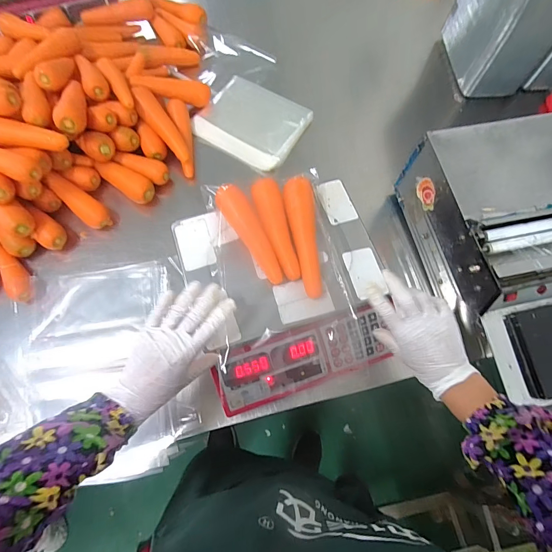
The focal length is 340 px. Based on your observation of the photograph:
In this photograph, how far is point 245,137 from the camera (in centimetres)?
76.2

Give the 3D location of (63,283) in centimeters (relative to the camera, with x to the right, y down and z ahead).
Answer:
(-38.7, 1.3, 62.1)

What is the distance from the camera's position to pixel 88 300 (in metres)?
0.618

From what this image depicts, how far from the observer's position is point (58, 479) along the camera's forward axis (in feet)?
1.053

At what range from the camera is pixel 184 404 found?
0.550 metres

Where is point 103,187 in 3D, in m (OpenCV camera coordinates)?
(-0.352, -0.179, 0.694)

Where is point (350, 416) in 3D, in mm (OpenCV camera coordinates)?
(286, 537, 1308)

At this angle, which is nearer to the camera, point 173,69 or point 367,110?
point 173,69

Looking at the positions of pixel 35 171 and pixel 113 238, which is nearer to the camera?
pixel 35 171

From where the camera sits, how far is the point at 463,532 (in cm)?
107.2

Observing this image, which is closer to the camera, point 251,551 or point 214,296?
point 251,551

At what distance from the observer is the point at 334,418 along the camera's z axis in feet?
4.275

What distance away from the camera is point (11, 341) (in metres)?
0.577

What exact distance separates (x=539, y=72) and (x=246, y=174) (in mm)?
685

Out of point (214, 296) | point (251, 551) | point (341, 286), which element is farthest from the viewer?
point (341, 286)

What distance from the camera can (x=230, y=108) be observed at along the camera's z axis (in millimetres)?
772

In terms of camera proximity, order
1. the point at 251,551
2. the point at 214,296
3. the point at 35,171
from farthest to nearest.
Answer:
1. the point at 35,171
2. the point at 214,296
3. the point at 251,551

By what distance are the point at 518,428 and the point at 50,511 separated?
1.534 feet

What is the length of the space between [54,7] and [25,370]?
834 millimetres

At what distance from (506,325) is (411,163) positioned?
12.34 inches

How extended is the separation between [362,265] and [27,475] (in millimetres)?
461

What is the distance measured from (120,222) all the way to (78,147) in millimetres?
164

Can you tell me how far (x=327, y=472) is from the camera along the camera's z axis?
1.217 metres
